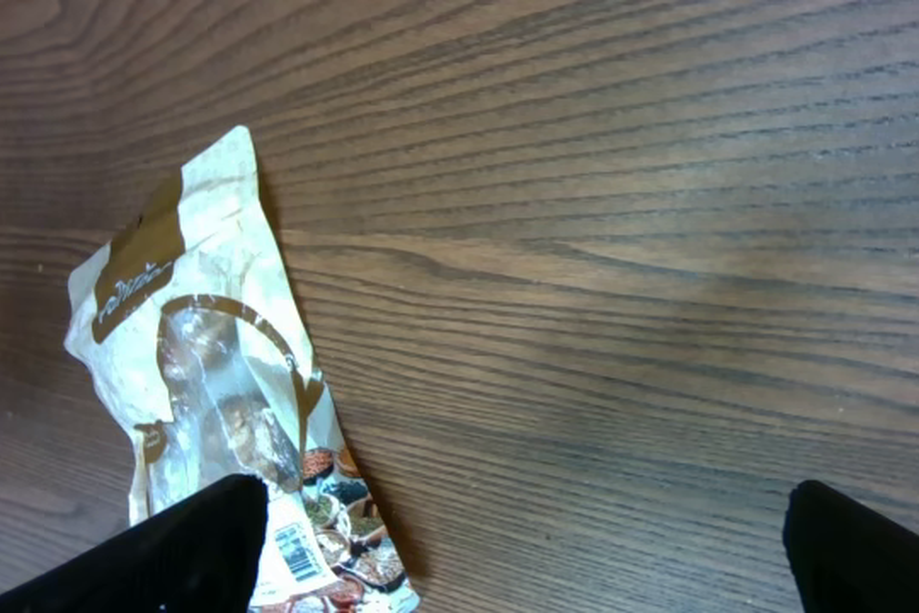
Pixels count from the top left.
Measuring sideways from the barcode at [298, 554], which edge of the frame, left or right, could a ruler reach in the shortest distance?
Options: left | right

left

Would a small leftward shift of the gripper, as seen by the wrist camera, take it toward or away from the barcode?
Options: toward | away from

toward

